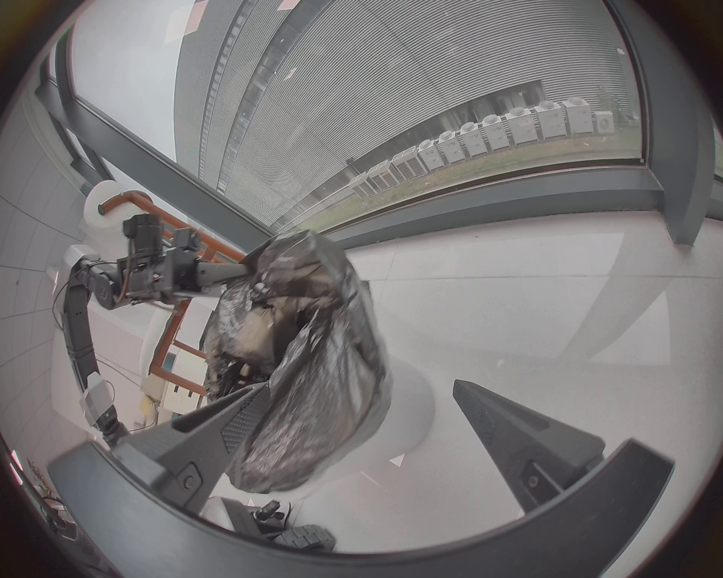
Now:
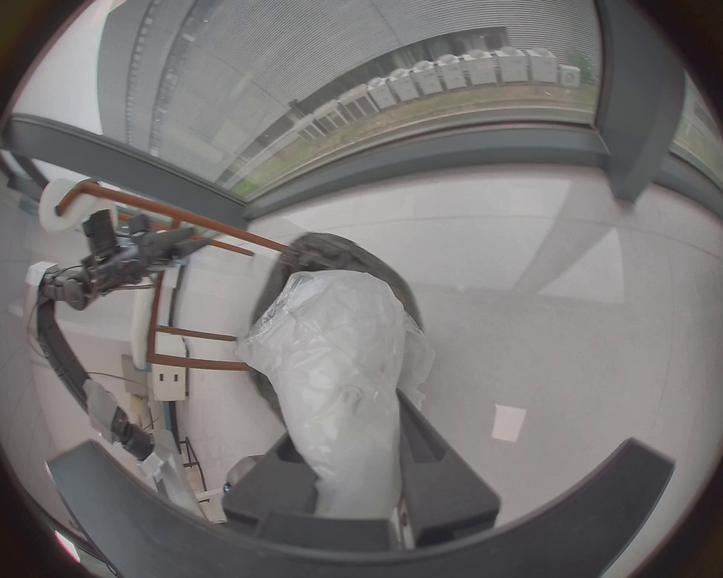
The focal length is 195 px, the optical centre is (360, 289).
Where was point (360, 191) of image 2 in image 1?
[395, 244]
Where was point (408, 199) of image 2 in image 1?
[444, 255]
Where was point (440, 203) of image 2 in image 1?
[480, 261]
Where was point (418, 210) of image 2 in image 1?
[455, 268]
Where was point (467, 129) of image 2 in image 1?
[510, 177]
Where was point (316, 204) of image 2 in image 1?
[351, 254]
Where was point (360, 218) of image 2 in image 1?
[392, 273]
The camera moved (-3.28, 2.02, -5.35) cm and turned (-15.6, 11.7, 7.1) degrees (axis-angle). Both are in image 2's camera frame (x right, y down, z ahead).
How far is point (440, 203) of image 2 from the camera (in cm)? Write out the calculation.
Match in image 1: (480, 261)
Lens distortion: too large to triangulate
Estimated depth ≈ 41.6 cm
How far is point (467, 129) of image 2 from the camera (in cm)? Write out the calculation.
Match in image 1: (510, 177)
Lens distortion: too large to triangulate
Estimated depth ≈ 34.8 cm
